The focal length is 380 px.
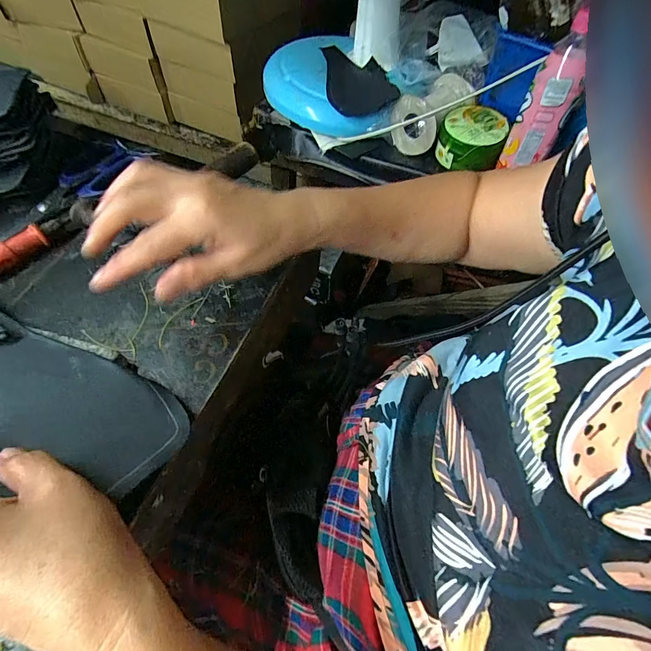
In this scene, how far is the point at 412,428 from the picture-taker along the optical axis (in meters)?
0.29

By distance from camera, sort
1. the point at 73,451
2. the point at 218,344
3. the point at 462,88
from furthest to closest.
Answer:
the point at 462,88, the point at 218,344, the point at 73,451

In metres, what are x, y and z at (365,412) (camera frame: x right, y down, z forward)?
(0.037, 0.080, 0.342)

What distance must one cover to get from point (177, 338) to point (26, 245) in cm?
16.8

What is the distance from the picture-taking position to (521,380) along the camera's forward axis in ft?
0.71

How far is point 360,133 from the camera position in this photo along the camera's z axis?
60.9cm

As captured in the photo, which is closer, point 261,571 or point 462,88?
point 261,571

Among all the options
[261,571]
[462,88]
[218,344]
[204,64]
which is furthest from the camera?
[204,64]

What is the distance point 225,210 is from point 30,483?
181mm

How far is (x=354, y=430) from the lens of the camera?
338 mm

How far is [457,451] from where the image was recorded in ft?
0.77

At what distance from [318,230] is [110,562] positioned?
229mm

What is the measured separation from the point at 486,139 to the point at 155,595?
2.070ft

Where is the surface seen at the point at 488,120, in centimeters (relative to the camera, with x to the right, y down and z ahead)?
(24.7, -31.0, 56.9)

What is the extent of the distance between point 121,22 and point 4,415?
942mm

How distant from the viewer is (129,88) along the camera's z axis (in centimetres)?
93.7

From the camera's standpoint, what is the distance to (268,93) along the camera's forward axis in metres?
0.66

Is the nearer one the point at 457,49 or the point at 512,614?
the point at 512,614

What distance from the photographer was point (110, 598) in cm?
15.9

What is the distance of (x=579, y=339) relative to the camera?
20.5 cm

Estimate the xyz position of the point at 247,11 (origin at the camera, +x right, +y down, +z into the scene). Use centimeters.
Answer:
(-14.6, -58.6, 70.0)

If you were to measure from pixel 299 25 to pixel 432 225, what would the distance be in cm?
75.2

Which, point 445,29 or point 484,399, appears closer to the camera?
point 484,399
